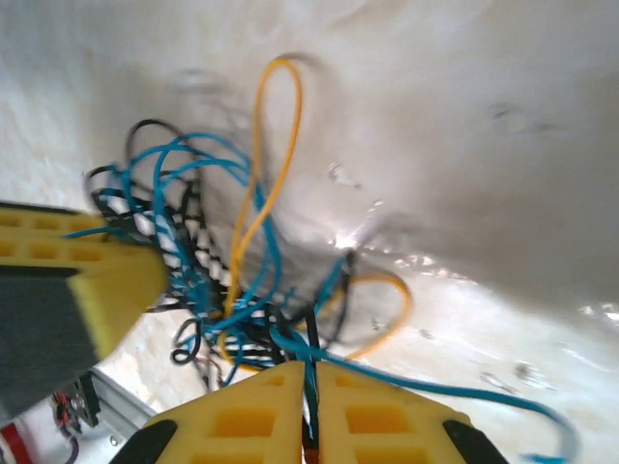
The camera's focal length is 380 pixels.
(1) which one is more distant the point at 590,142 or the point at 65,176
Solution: point at 65,176
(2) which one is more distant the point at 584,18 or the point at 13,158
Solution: point at 13,158
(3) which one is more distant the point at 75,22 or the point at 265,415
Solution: point at 75,22
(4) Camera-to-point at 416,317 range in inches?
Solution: 4.9
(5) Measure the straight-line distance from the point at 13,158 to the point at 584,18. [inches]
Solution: 13.5
